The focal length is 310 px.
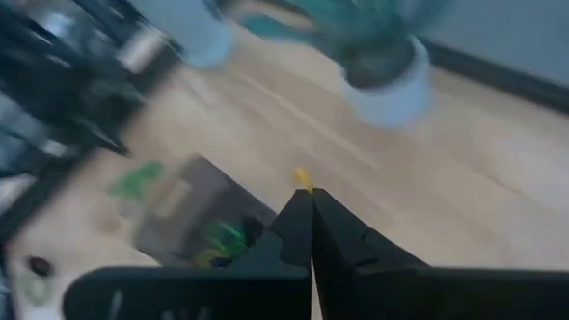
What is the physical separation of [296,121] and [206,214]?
18.6 centimetres

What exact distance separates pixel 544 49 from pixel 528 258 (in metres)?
0.238

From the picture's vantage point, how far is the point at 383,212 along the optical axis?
35.7 cm

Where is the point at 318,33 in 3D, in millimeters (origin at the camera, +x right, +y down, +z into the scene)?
(33, -123, 302)

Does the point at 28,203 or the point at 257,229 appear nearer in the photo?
the point at 257,229

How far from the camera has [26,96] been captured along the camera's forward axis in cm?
37.6

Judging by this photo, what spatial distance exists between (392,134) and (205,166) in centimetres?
24.6

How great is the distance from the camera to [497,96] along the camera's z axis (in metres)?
0.360

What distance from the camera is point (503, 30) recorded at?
388mm

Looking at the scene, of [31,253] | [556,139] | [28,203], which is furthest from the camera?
[28,203]

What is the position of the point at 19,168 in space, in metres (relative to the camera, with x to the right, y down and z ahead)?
(-0.493, 0.015, 0.566)

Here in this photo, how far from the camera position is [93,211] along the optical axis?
55.4cm

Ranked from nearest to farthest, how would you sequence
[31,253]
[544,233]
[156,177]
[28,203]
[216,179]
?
1. [544,233]
2. [216,179]
3. [156,177]
4. [31,253]
5. [28,203]

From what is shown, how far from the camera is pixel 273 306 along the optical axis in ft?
0.114

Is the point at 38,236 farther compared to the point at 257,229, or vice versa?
the point at 38,236

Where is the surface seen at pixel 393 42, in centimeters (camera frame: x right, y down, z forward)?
(11.2, -12.0, 32.0)

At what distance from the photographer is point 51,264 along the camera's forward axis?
21.17 inches

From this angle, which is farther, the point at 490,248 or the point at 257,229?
the point at 257,229

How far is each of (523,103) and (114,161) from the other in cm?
63.9

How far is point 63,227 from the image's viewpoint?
567 millimetres

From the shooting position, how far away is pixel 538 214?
0.985 ft

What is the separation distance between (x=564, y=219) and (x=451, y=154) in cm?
11.1

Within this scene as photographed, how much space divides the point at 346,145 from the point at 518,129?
0.185 meters
